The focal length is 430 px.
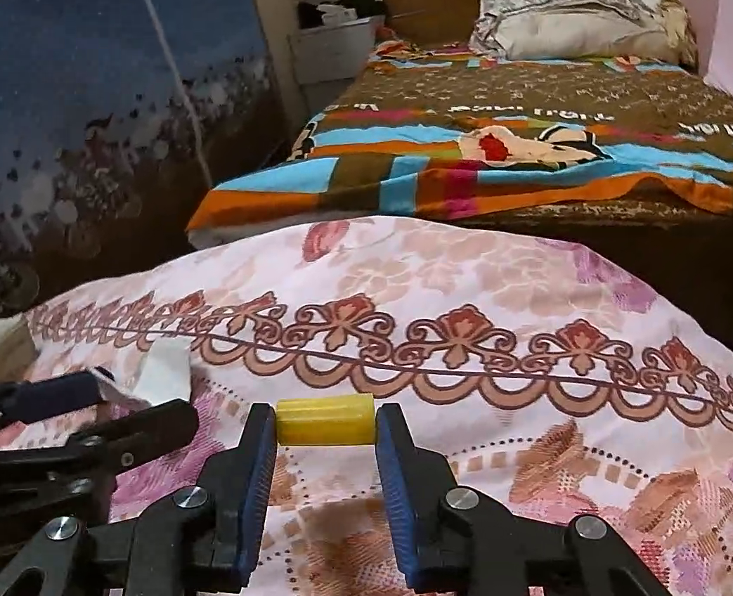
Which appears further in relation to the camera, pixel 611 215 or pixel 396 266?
pixel 611 215

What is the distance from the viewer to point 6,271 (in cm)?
59.5

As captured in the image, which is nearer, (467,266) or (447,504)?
(447,504)

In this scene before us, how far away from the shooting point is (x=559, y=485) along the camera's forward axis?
117 millimetres

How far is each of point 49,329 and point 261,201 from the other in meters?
0.317

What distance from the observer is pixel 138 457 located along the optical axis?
0.127m

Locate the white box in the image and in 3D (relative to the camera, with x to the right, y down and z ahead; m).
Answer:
[165,374], at (-0.089, 0.034, 0.177)

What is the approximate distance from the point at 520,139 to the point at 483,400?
69.1 centimetres

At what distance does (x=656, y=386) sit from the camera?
0.133 m

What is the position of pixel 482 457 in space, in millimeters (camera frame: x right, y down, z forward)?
(39, 51, 131)

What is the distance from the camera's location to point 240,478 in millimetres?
83

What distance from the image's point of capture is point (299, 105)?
6.296 feet

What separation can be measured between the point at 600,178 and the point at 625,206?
0.179 feet

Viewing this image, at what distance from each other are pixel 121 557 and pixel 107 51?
3.594ft

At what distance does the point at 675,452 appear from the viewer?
4.40 inches

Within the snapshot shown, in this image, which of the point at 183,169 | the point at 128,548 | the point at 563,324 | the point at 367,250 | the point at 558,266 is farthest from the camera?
the point at 183,169

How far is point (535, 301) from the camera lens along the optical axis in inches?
6.86

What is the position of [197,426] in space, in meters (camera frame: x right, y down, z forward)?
(-0.066, 0.051, 0.156)

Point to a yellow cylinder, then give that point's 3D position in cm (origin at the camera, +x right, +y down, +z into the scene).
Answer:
[323, 421], at (-1.2, 3.6, 12.3)
